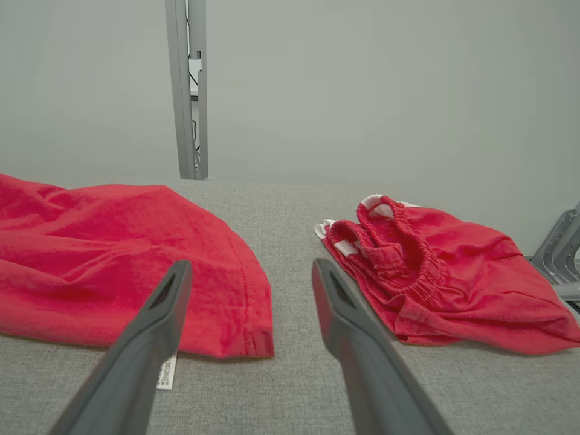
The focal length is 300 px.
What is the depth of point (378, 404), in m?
0.061
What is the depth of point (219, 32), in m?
0.567
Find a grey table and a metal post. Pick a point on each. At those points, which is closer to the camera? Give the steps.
Grey table: at (284, 393), depth ≈ 16.8 cm
Metal post: at (186, 90), depth ≈ 62.0 cm
Comparison: 16.8 < 62.0
Answer: grey table
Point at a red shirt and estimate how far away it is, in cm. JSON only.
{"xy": [61, 253], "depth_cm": 22.4}
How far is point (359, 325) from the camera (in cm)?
7.8
